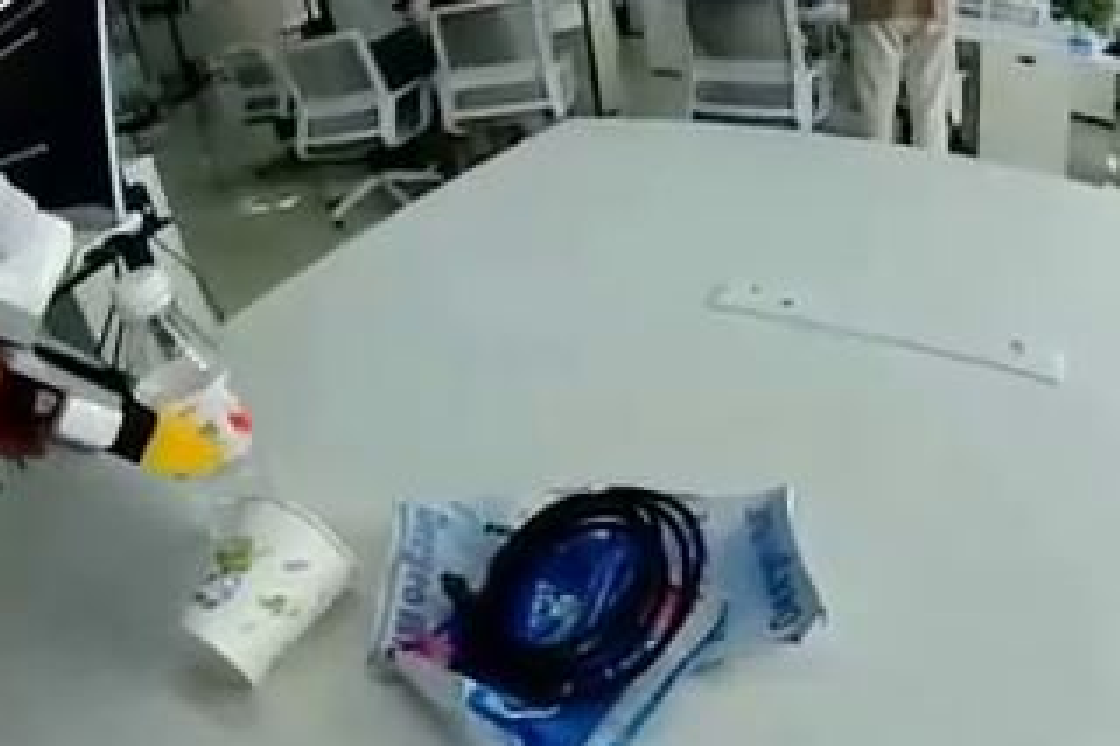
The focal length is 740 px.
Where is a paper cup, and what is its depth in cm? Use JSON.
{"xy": [285, 569], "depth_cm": 34.5}
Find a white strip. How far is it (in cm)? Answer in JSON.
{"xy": [1023, 358], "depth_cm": 43.1}
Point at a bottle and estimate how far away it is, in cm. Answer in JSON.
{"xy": [176, 362], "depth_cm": 37.1}
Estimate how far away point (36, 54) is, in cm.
54.8
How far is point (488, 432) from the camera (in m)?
0.483
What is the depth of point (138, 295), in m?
0.355
